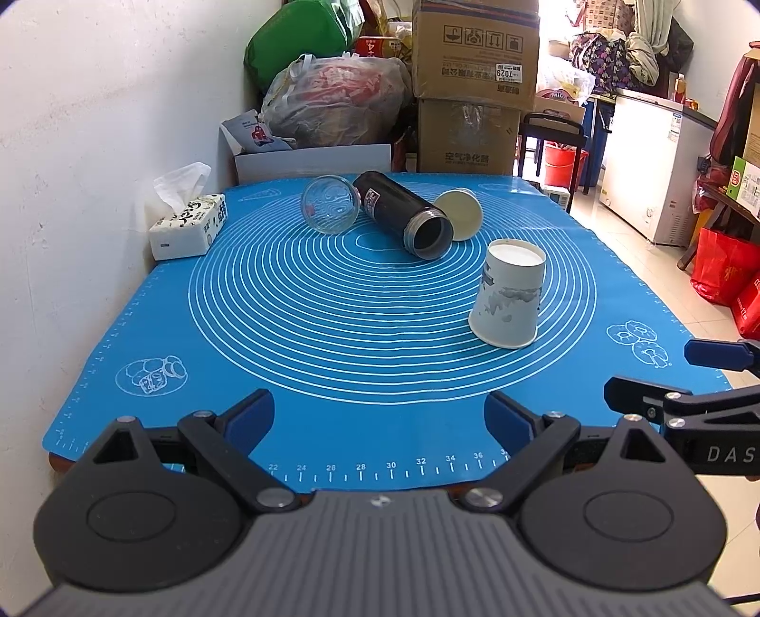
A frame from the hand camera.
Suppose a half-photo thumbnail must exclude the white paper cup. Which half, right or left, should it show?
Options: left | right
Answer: left
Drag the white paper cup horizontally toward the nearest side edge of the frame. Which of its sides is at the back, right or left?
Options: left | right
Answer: left
